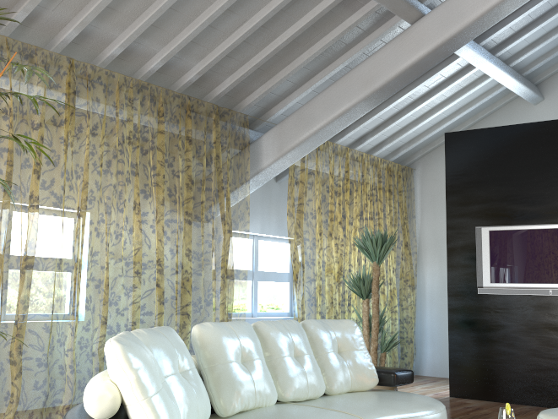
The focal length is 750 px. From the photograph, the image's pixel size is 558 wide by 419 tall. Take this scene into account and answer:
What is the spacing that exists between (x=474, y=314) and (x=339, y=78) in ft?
8.68

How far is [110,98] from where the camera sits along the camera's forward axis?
10.2 m

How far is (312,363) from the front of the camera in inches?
160

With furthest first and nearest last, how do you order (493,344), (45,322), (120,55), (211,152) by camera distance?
(211,152), (45,322), (493,344), (120,55)

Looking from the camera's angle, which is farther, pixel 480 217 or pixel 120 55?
pixel 480 217

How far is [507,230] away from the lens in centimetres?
719

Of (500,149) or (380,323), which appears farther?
(500,149)

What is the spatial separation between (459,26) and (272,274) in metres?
3.88

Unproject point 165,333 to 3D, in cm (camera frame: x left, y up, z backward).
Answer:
(49, -53, -323)

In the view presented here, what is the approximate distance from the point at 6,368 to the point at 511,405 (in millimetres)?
5713

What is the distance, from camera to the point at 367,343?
6579 millimetres

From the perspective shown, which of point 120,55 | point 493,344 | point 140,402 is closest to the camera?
point 140,402

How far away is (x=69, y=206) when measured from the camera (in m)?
9.62

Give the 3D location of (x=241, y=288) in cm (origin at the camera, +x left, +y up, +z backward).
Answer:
(61, -125, -1193)

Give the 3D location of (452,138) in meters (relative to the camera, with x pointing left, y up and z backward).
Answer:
(-1.74, 0.71, -7.65)

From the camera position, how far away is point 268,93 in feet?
22.4

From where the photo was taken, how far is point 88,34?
527cm

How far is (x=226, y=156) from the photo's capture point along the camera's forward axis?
11.9 metres

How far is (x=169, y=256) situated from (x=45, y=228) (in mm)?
1845

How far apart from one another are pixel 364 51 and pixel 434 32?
82 cm

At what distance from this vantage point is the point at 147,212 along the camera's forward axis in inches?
416

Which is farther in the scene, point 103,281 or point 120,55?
point 103,281

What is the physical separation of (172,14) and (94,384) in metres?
3.59
